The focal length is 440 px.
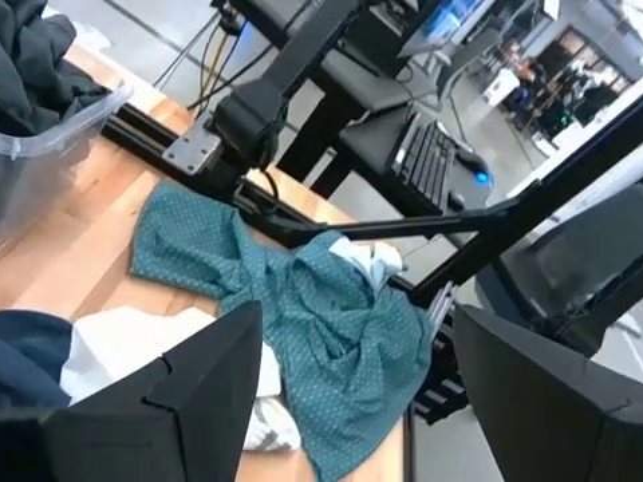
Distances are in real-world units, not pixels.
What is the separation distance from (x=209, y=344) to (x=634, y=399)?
0.067 meters

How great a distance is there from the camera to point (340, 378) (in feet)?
1.713

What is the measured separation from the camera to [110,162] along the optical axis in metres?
0.568

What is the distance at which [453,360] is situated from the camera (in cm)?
77.3

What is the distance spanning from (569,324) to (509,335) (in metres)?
0.771

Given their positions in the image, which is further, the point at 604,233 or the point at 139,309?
the point at 604,233

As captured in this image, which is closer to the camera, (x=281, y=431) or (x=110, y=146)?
(x=281, y=431)

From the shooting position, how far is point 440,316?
0.662 m

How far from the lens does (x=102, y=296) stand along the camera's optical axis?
0.443m

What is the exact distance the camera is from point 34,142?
32.7cm

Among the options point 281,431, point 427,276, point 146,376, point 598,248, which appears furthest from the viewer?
point 598,248

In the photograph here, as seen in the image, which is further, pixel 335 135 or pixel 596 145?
pixel 335 135

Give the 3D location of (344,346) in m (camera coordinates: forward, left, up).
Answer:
(0.549, -0.030, -0.133)

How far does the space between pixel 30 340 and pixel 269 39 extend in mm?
786

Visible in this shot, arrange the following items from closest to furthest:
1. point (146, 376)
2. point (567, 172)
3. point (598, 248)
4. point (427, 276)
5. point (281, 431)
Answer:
point (146, 376)
point (281, 431)
point (567, 172)
point (427, 276)
point (598, 248)

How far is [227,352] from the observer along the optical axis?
3.01 inches

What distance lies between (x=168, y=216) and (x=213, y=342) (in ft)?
1.661

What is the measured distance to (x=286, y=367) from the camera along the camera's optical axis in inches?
19.47

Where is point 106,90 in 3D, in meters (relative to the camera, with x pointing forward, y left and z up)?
(0.416, 0.207, 0.145)

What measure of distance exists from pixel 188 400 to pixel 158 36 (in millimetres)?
2947

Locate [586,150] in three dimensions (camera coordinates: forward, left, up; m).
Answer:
(0.542, -0.331, 0.113)

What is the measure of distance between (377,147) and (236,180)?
0.448 meters

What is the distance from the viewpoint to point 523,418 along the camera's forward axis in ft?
0.249
